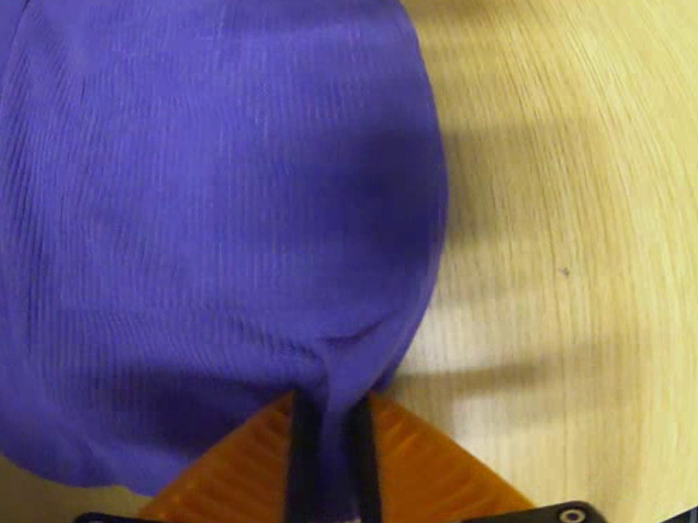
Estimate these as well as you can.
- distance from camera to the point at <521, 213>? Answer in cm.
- ~15.2cm
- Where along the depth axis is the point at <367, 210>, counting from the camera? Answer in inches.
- ~5.6in
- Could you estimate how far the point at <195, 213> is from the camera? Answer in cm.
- ~14.1cm
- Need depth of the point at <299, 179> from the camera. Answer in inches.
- ~5.6in
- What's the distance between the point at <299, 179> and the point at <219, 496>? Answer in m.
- ~0.107m
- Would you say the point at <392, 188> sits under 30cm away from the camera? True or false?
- True
